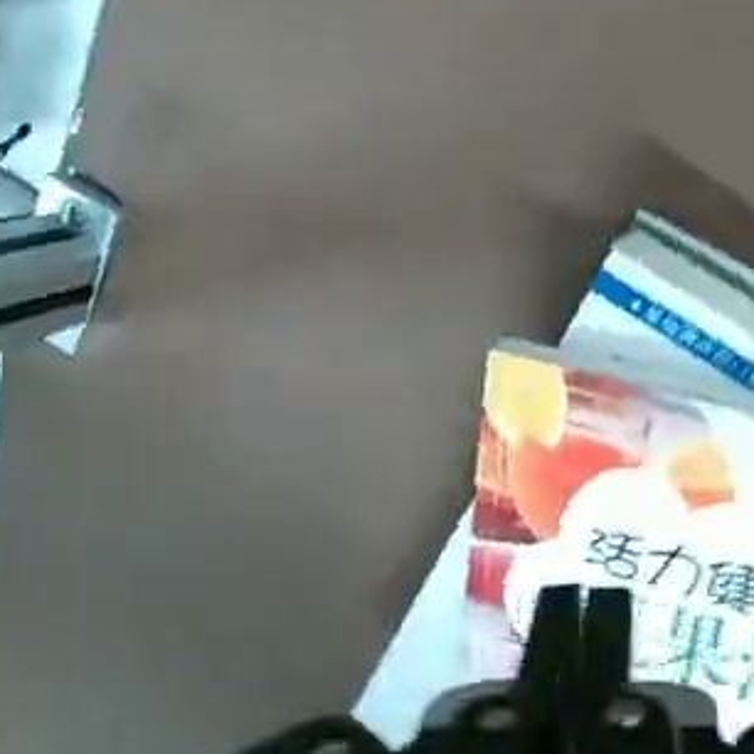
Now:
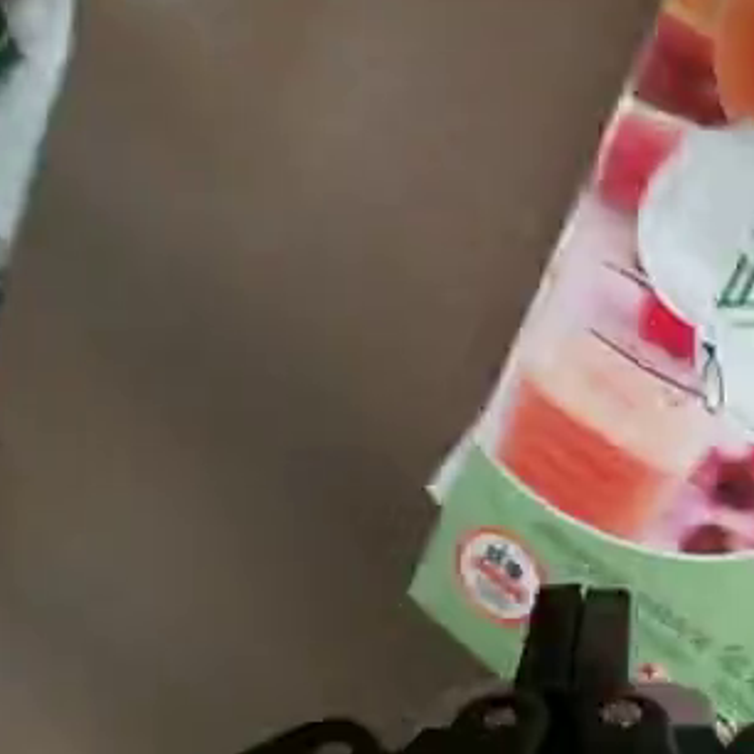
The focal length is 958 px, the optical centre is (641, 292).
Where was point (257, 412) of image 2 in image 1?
[204, 663]
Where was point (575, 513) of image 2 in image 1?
hidden
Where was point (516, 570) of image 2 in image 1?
out of view
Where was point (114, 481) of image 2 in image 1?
[83, 738]
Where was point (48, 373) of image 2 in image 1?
[10, 658]
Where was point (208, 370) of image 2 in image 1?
[157, 637]
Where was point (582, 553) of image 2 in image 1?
out of view
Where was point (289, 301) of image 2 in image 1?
[219, 576]
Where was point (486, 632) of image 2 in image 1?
out of view
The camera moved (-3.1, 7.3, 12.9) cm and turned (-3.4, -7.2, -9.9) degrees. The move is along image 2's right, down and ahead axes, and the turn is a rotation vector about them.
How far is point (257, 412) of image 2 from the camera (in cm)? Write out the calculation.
Match in image 1: (204, 663)
Lens distortion: small
Without the rotation = (204, 663) rotated by (3.4, 7.2, 9.9) degrees = (301, 518)
Shift in y = 518 - 412 = 106 px
Pixels from centre = 518 - 292 = 226 px
Depth = (focal length * move down - pixels from centre * move ahead) / shift = (958 * 7.3 - 226 * 12.9) / 106 = (6993.4 - 2915.4) / 106 = 4078 / 106 = 38.5 cm
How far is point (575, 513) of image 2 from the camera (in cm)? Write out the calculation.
Match in image 1: hidden, so can't triangulate
Depth by eye: about 25.5 cm
